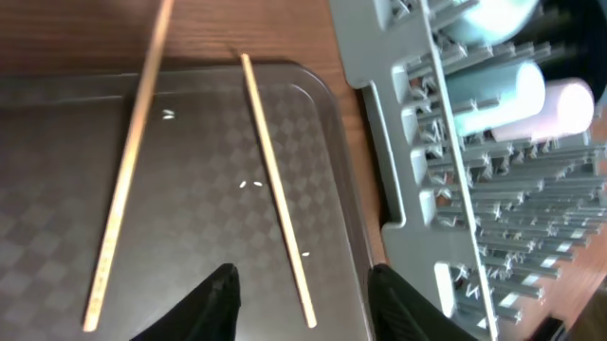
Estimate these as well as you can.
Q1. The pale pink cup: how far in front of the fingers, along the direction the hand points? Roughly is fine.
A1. about 259 mm

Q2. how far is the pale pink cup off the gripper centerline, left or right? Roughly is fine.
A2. right by 287 mm

